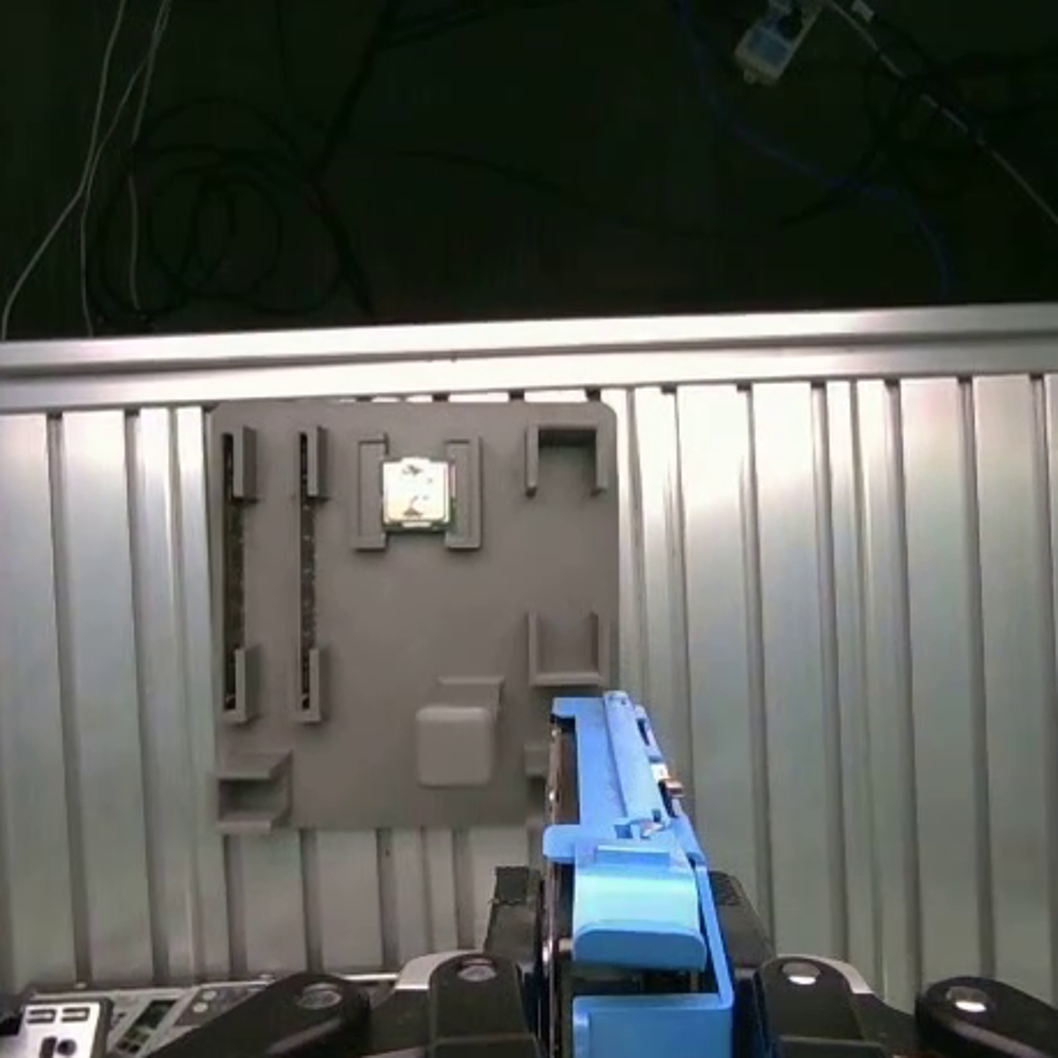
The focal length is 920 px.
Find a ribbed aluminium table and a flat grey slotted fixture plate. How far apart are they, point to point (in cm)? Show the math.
Ribbed aluminium table: pixel (978, 689), depth ≈ 48.3 cm
Flat grey slotted fixture plate: pixel (412, 643), depth ≈ 46.4 cm
Gap across the image ≈ 29.8 cm
Depth gap = 48.3 − 46.4 = 1.9 cm
Distance = √(gap across the image² + depth gap²) = √(29.8² + 1.9²) = 29.9 cm
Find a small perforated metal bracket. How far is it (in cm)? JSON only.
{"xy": [33, 1045], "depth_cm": 34.0}
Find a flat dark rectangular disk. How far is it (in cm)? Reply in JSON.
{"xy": [564, 781], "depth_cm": 19.1}
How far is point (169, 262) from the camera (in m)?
1.280
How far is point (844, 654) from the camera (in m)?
0.480
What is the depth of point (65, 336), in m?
1.278
